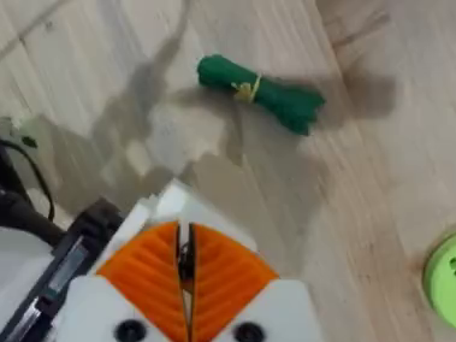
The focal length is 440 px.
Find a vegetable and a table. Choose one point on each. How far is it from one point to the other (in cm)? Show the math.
Vegetable: at (260, 90), depth ~ 33.4 cm
Table: at (414, 134), depth ~ 34.7 cm
Offset in the image plane ~ 12.8 cm
Depth offset = 34.7 - 33.4 = 1.3 cm
Distance = sqrt(offset in the image plane**2 + depth offset**2) = sqrt(12.8**2 + 1.3**2) = 12.9 cm
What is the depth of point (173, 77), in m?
0.361
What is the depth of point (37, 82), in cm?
37.6
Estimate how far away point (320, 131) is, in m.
0.356
